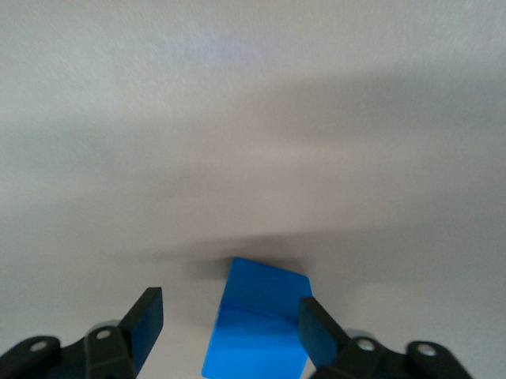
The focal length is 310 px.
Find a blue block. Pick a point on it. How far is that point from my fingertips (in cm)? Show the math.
Where the fingertips would meet: pixel (234, 301), depth ≈ 16.4 cm
Blue block: pixel (255, 343), depth ≈ 14.5 cm
Ahead = object depth − fingertip depth = 14.5 − 16.4 = -1.9 cm
Right of the fingertips ≈ 1.1 cm
Down from the fingertips ≈ 1.3 cm
Distance = √(ahead² + right² + down²) = √((-1.9)² + 1.1² + 1.3²) = 2.6 cm
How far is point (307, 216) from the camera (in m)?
0.177
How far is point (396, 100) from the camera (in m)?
0.152
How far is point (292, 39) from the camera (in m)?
0.146
